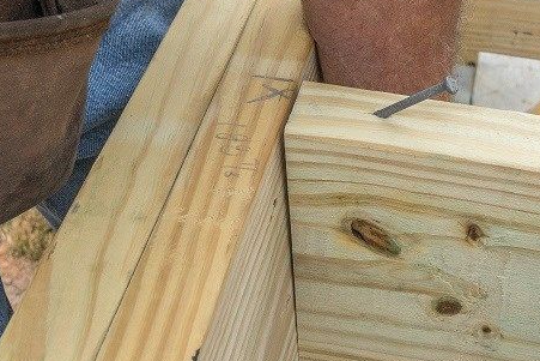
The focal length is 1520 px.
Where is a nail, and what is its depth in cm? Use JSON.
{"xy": [419, 96], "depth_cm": 94.5}
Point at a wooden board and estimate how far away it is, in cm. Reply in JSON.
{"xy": [99, 274], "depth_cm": 89.9}
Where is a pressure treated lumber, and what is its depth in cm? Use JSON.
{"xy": [180, 341], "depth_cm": 85.4}
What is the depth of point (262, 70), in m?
1.028
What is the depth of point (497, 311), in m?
0.995
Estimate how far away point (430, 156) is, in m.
0.916
